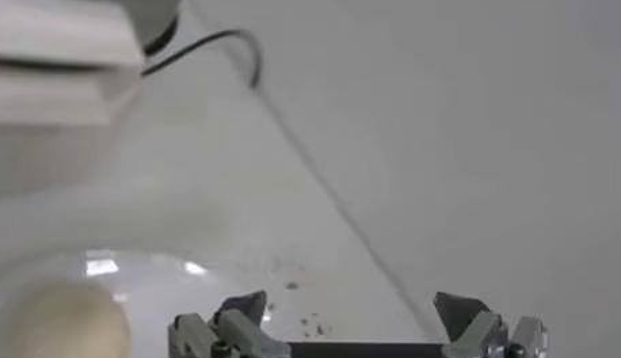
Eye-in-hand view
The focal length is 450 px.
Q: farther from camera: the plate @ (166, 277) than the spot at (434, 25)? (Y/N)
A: N.
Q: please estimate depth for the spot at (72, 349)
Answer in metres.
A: About 0.305 metres.
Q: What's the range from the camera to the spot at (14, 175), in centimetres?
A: About 34.9 centimetres.
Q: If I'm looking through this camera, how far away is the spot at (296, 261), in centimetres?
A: About 45.1 centimetres.
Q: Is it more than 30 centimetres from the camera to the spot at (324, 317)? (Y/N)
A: Y.
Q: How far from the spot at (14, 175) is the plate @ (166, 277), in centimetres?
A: About 13.8 centimetres.
